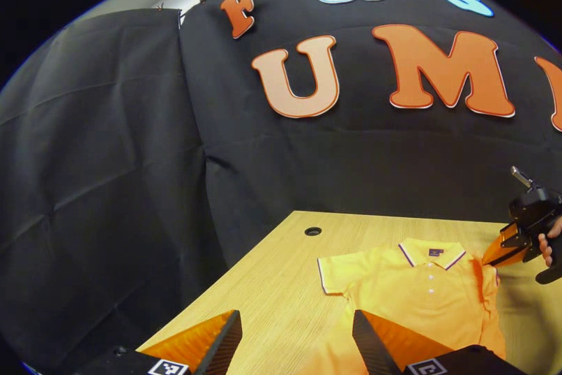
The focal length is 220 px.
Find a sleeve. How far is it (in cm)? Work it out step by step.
Location: (343, 269)
Edges: (320, 277), (368, 270)
Size in the image = √((368 − 320)² + (277 − 270)²) = 49 px
True size ≈ 11.5 cm
Depth = focal length × true size / size in the image = 220 × 11.5 / 49 = 51.6 cm
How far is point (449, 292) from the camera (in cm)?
35.1
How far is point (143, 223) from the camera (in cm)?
63.6
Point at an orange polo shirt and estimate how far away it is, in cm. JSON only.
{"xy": [418, 283], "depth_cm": 40.4}
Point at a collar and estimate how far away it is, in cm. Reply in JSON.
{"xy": [421, 250], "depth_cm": 50.3}
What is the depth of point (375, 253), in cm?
52.9
